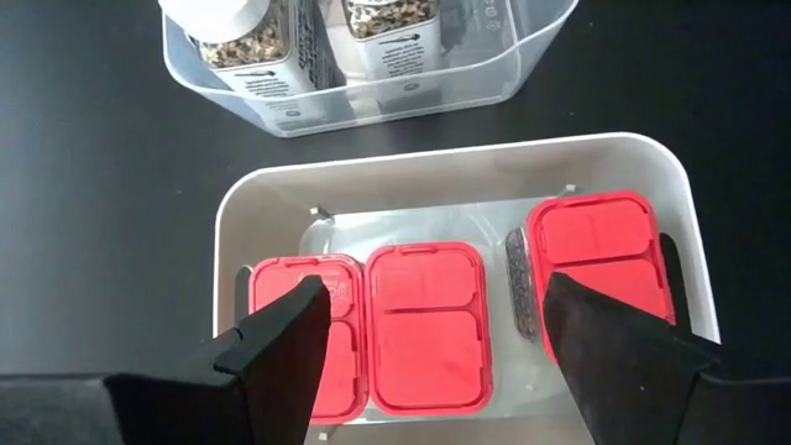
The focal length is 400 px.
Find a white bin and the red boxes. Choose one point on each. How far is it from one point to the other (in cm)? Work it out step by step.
White bin: at (457, 163), depth ≈ 17.8 cm
Red boxes: at (425, 328), depth ≈ 15.2 cm
Difference across the image ≈ 6.8 cm
Depth difference = 17.8 - 15.2 = 2.6 cm
Distance = sqrt(difference across the image^2 + depth difference^2) = sqrt(6.8^2 + 2.6^2) = 7.3 cm
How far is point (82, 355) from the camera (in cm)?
25.4
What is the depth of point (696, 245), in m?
0.151
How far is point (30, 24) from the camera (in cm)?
30.0
